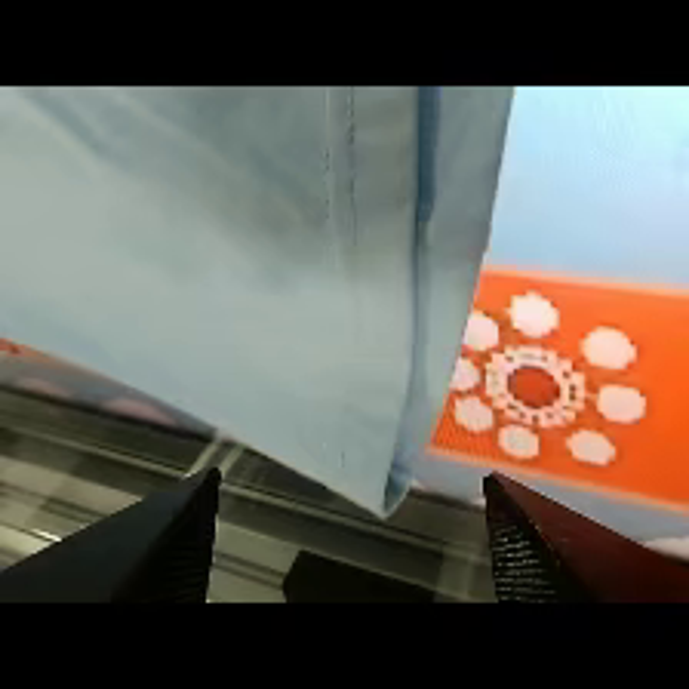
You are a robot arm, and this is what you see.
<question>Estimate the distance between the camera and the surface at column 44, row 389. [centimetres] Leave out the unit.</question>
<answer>35</answer>
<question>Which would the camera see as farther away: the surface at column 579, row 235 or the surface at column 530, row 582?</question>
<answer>surface at column 579, row 235</answer>
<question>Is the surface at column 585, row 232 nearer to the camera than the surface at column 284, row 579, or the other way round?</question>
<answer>surface at column 585, row 232</answer>
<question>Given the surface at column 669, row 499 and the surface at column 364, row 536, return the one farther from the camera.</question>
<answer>surface at column 364, row 536</answer>
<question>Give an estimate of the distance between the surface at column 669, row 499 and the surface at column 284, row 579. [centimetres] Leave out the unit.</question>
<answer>17</answer>
